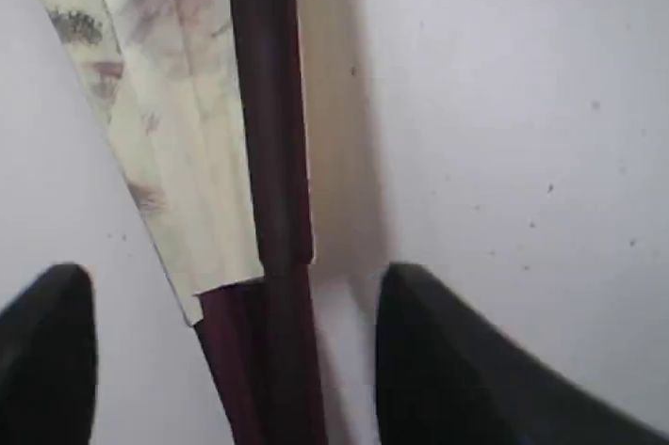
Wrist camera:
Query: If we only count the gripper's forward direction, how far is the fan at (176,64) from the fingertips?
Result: 10.4 cm
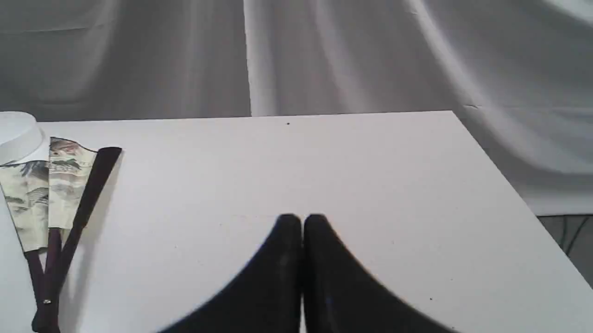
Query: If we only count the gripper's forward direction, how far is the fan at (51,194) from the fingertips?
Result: 30.9 cm
